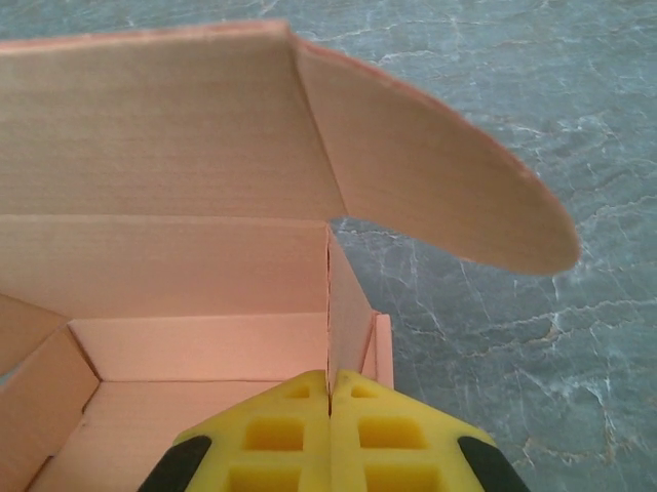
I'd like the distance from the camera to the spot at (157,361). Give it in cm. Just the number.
18.0
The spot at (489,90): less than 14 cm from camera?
No
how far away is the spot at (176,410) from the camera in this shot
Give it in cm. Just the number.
17.8
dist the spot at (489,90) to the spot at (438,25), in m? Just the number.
0.084
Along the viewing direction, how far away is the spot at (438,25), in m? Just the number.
0.308
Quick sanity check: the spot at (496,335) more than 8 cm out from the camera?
Yes
